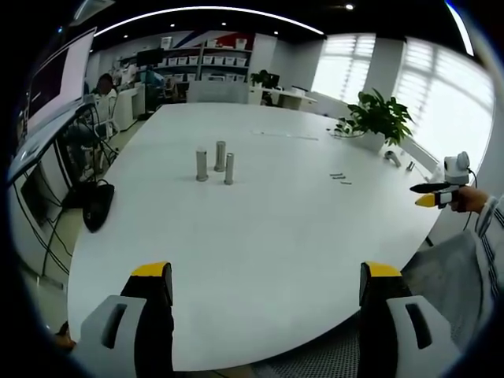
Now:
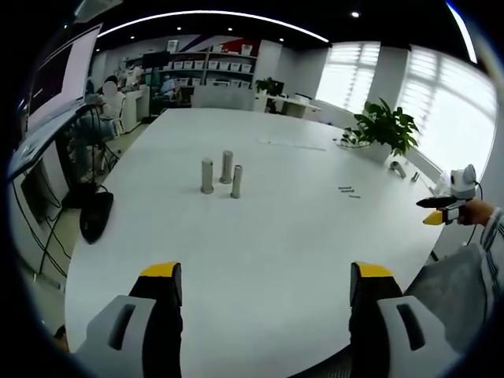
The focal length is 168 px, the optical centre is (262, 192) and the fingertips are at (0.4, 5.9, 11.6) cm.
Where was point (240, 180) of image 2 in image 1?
[233, 167]
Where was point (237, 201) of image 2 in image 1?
[231, 187]
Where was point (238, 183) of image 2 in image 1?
[230, 169]
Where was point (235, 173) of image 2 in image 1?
[227, 161]
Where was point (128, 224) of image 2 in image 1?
[129, 213]
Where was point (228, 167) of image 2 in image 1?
[222, 156]
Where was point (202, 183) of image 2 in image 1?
[197, 172]
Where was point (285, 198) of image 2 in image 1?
[277, 185]
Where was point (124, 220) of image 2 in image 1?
[125, 210]
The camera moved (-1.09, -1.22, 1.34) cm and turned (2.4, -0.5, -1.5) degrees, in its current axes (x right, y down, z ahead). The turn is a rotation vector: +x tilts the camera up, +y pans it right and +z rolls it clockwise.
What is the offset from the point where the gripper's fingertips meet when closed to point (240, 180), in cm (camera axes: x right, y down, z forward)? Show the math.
In image 1: (233, 167)
Lens distortion: small
Without the rotation = (233, 167) rotated by (-2.4, 0.5, 1.5) degrees = (235, 173)
Shift in y = 173 - 180 = -7 px, too small to triangulate
Estimated depth ≈ 29.3 cm
Right of the camera = (x - centre x) × depth / focal length = (240 - 262) × 29.3 / 168 = -3.8 cm
Down from the camera = (y - centre y) × depth / focal length = (180 - 192) × 29.3 / 168 = -2.1 cm
From the fingertips = (right, down, depth) - fingertips = (-3.8, -2.1, 29.3) - (0.4, 5.9, 11.6) = (-4.2, -8.0, 17.7) cm
Between the fingers? no
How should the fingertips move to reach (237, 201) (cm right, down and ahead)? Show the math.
In image 1: (231, 187)
Lens distortion: small
Without the rotation = (231, 187) rotated by (-2.4, 0.5, 1.5) degrees = (233, 193)
Shift in y = 193 - 201 = -8 px, too small to triangulate
Estimated depth ≈ 30.6 cm
Right of the camera = (x - centre x) × depth / focal length = (237 - 262) × 30.6 / 168 = -4.6 cm
Down from the camera = (y - centre y) × depth / focal length = (201 - 192) × 30.6 / 168 = 1.6 cm
From the fingertips = (right, down, depth) - fingertips = (-4.6, 1.6, 30.6) - (0.4, 5.9, 11.6) = (-5.0, -4.3, 19.0) cm
Between the fingers? no
